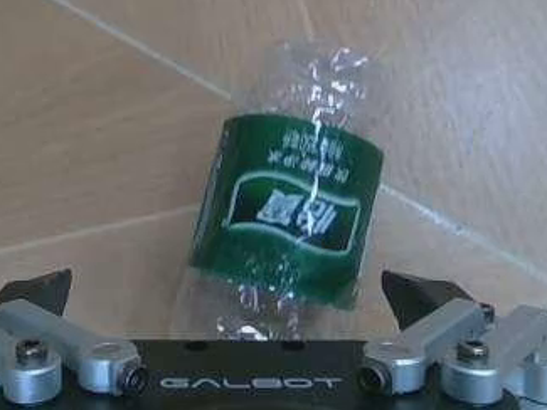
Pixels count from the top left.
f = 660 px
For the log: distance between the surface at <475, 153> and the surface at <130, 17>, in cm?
16
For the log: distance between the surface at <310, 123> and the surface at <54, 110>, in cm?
13
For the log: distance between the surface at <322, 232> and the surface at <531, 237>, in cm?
10
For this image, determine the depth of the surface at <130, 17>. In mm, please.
291
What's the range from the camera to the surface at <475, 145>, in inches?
11
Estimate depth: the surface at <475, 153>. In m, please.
0.28
